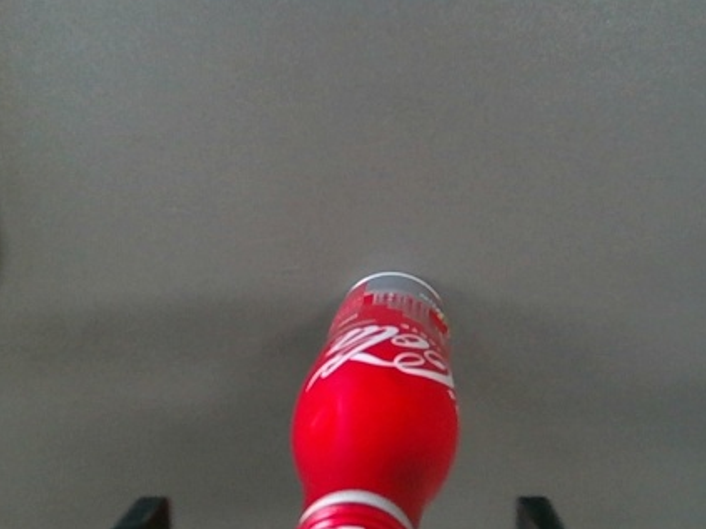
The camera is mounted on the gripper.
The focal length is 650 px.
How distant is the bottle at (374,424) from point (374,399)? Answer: Around 0.8 cm
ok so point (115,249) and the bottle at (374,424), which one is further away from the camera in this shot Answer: Point (115,249)
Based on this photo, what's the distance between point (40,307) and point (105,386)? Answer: Around 4.8 cm
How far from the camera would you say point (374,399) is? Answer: Around 17.3 cm
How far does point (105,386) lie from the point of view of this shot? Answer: Around 31.5 cm
